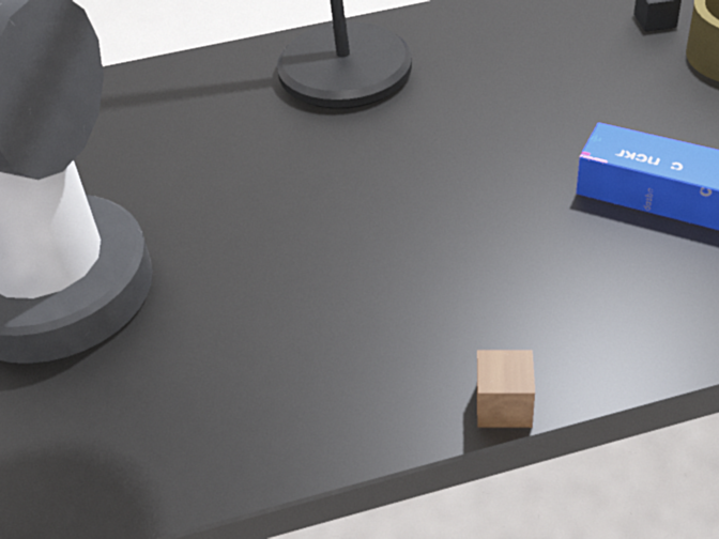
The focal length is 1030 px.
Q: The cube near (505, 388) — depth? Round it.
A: 23 inches
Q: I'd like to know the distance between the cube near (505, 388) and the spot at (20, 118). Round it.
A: 12 inches
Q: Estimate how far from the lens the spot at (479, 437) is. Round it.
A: 24 inches
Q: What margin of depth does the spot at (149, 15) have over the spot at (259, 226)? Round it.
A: 57 inches
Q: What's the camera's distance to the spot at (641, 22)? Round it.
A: 36 inches
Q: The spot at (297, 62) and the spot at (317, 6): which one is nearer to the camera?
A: the spot at (297, 62)
